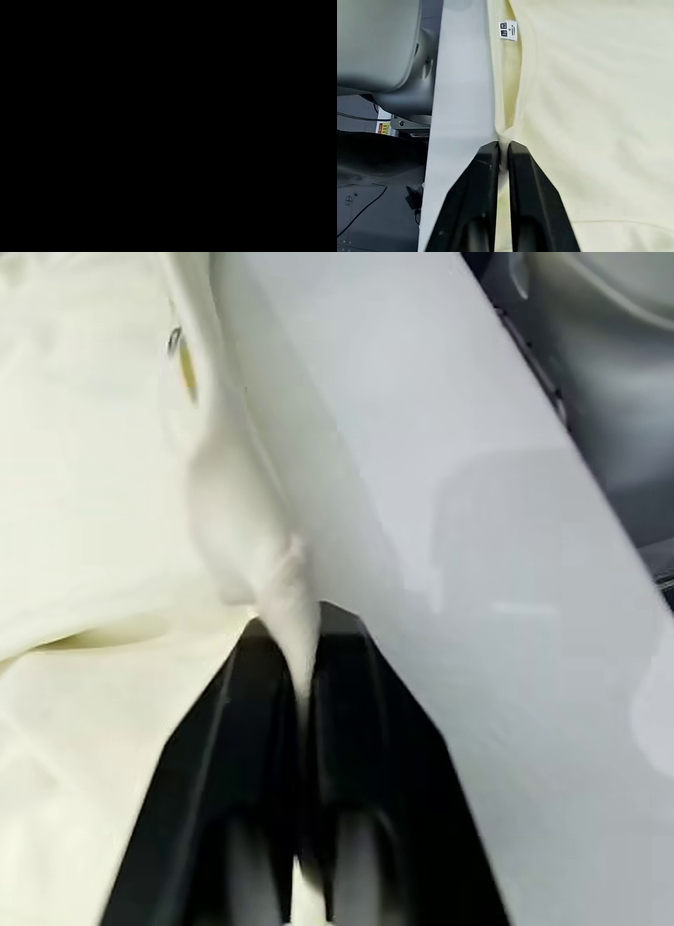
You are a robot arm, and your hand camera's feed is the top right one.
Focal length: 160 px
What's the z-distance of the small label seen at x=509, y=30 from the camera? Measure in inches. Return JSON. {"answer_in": 6.0}
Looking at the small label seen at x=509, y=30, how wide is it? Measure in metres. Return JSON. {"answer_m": 0.017}
